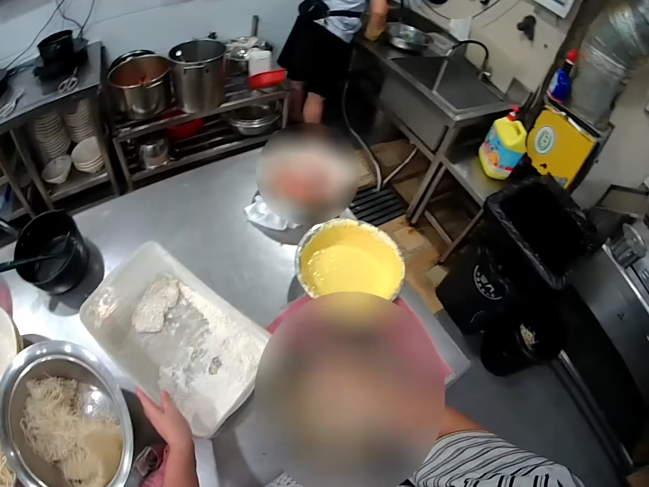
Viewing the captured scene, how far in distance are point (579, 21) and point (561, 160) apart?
0.74 meters

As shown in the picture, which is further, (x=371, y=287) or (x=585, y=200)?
(x=585, y=200)

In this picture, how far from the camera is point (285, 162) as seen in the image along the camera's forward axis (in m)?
0.80

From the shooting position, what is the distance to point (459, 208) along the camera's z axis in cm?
206.7

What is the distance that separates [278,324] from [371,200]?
4.580 ft

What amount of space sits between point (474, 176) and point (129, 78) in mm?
1810

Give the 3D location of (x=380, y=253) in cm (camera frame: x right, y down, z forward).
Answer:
(13.1, 2.3, 79.0)

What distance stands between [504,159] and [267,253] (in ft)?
3.68

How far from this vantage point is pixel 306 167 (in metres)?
0.86

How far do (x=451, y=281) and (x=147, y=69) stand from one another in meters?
1.92

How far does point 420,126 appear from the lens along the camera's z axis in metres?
1.58

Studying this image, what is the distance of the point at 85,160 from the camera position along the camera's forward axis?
1405 mm

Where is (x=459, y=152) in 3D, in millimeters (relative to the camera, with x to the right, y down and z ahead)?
(706, -465, 1621)

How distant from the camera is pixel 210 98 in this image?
1568 mm

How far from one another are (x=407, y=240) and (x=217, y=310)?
140.7 cm

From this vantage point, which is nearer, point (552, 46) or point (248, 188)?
point (248, 188)

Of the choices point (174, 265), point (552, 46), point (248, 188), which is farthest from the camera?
point (552, 46)

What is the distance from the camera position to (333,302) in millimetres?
753

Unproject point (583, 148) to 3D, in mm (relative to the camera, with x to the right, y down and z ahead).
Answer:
(1129, -384, 1102)

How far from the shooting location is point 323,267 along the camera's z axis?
80.0cm

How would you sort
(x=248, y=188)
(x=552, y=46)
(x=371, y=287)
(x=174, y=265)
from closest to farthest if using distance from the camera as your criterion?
1. (x=174, y=265)
2. (x=371, y=287)
3. (x=248, y=188)
4. (x=552, y=46)

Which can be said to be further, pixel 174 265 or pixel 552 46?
pixel 552 46

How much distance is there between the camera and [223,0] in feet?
5.24
